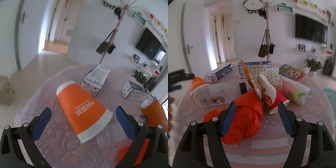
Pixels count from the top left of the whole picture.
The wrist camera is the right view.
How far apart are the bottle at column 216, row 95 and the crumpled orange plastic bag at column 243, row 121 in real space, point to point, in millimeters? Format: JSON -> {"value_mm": 118}
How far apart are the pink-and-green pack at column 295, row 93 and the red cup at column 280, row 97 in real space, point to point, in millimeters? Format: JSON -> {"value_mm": 51}
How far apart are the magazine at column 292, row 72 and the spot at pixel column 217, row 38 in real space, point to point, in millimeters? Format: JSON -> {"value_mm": 3330}
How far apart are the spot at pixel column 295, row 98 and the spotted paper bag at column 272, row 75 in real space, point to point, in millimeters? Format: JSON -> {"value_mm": 89}
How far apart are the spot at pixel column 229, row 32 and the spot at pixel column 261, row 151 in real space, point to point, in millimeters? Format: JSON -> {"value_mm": 3456}
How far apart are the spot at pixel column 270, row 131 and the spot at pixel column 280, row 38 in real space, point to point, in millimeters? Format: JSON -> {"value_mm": 1782}
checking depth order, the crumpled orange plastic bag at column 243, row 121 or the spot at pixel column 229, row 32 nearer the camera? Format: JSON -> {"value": "crumpled orange plastic bag at column 243, row 121"}
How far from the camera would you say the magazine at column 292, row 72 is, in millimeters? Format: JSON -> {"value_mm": 232}
